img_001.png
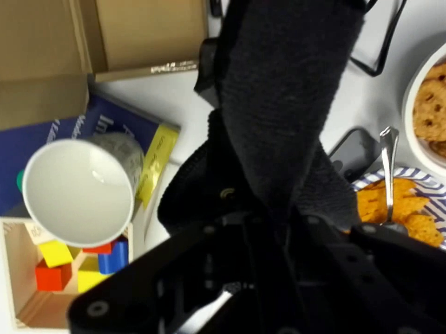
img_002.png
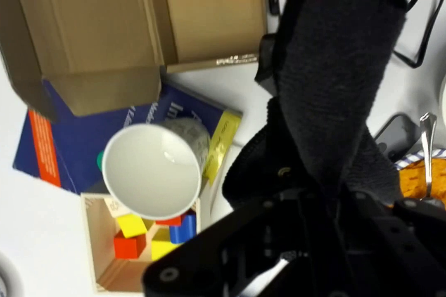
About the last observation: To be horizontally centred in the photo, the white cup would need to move right.
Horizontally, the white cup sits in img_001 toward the left.
